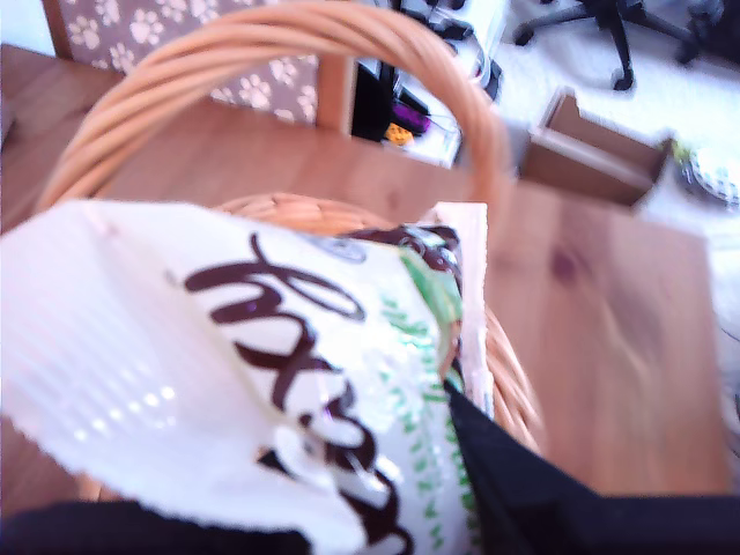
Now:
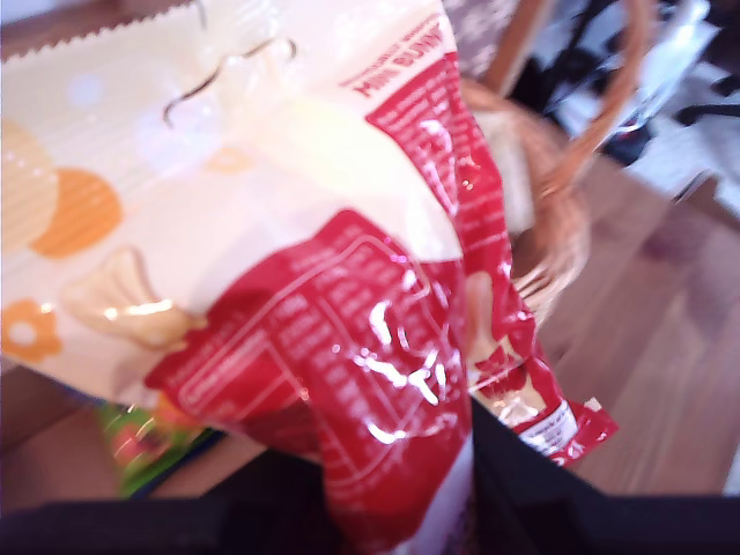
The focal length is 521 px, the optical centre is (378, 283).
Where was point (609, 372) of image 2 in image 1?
[575, 450]
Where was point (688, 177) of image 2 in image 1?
[543, 97]
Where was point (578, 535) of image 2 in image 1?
on the gripper
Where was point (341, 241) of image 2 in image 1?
out of view
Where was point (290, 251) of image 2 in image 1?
out of view
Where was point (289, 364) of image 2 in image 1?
out of view
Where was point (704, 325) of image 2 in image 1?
[643, 338]
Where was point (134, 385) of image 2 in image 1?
out of view
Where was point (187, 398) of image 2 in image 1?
out of view
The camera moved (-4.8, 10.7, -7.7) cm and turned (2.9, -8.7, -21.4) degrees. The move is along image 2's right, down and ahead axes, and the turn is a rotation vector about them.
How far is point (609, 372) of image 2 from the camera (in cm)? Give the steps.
In image 1: (575, 450)
Lens distortion: small
With the camera's turn undone = (575, 450) rotated by (-2.9, 8.7, 21.4) degrees = (586, 572)
Shift in y = 572 - 372 = 200 px
Pixels from centre = 572 - 283 = 289 px
Depth = (focal length · move down - pixels from centre · move ahead) / shift = (521 · 10.7 - 289 · (-7.7)) / 200 = (5574.7 - (-2225.3)) / 200 = 7800 / 200 = 39.0 cm
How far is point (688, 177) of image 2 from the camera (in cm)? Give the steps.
In image 1: (543, 97)
Lens distortion: small
With the camera's turn undone = (543, 97) rotated by (-2.9, 8.7, 21.4) degrees = (687, 205)
Shift in y = 205 - 177 = 28 px
Pixels from centre = 205 - 283 = -78 px
Depth = (focal length · move down - pixels from centre · move ahead) / shift = (521 · 10.7 - (-78) · (-7.7)) / 28 = (5574.7 - 600.6) / 28 = 4974.1 / 28 = 177.6 cm
